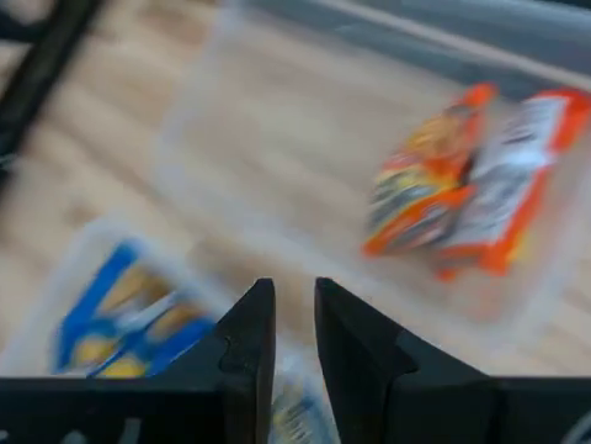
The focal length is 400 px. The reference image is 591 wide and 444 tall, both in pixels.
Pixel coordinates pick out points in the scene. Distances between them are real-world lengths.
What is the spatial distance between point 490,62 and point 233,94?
0.254 metres

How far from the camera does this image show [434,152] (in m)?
0.301

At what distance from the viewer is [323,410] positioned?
342 millimetres

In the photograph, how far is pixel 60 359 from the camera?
0.960ft

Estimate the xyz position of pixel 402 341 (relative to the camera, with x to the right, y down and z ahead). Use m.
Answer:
(0.018, 0.021, 0.072)

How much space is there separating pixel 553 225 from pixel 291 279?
0.737ft

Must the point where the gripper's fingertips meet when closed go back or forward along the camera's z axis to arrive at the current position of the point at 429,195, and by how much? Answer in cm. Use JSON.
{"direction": "forward", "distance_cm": 17.6}

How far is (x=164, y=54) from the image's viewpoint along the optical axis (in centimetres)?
47.8

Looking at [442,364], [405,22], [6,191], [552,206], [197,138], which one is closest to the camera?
[442,364]

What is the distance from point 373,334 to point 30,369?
0.510m

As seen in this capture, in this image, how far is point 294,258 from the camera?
1.280ft

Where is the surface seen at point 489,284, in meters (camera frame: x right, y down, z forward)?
(0.160, 0.052, 0.346)

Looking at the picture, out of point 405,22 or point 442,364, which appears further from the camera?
point 405,22

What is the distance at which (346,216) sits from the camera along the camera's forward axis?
386 mm

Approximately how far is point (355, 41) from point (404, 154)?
173 millimetres

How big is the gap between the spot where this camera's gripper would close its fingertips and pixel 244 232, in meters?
0.304

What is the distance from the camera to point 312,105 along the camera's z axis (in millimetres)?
417

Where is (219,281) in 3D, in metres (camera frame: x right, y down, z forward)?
(-0.078, 0.061, 0.404)

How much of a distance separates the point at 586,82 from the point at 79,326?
456 mm

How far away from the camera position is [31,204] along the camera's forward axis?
488 mm

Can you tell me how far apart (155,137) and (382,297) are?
0.307 m

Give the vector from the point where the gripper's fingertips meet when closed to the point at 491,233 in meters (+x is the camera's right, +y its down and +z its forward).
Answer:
(0.114, -0.012, 0.136)

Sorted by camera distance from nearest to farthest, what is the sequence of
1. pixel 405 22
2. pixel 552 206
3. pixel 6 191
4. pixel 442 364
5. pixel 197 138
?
pixel 442 364
pixel 552 206
pixel 405 22
pixel 197 138
pixel 6 191

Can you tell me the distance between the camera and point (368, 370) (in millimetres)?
69

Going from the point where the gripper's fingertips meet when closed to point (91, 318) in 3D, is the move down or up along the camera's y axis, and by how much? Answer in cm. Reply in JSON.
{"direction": "down", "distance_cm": 5.4}

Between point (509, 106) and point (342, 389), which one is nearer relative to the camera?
point (342, 389)
